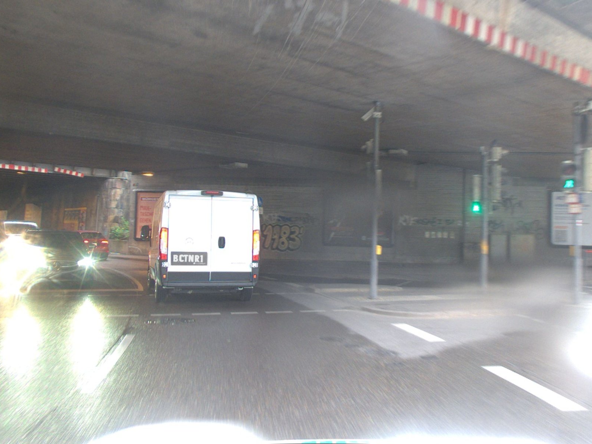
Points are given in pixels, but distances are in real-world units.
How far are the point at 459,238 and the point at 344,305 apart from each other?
2002 centimetres

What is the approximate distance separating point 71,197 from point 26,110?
80.0ft

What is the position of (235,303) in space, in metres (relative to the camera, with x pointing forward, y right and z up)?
(12.45, -1.26, -1.60)

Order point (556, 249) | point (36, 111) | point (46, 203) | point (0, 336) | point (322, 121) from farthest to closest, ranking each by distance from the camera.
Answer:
point (46, 203), point (556, 249), point (36, 111), point (322, 121), point (0, 336)

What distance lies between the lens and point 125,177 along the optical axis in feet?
125

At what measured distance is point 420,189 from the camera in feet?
102

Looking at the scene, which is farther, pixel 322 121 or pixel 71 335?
pixel 322 121

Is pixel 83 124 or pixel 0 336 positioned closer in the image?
pixel 0 336

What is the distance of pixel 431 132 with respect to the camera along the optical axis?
17368 millimetres

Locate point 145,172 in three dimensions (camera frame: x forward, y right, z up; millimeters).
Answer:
(31627, -7900, 2464)

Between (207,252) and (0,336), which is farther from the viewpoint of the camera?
(207,252)

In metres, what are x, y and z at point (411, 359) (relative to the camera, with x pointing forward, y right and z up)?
(6.78, 1.32, -1.49)

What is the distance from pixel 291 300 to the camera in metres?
13.0

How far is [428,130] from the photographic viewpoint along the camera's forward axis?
56.4ft

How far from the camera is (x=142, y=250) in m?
35.2

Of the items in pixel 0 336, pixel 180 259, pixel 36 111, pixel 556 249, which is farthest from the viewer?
pixel 556 249

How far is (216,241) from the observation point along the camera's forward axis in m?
11.6

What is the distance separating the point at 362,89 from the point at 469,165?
572 inches

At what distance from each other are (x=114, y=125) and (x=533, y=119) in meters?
13.8

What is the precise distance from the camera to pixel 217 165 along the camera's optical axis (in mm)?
27640

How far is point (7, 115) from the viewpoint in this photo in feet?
62.0

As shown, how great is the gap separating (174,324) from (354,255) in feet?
76.4

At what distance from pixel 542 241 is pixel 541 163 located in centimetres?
720
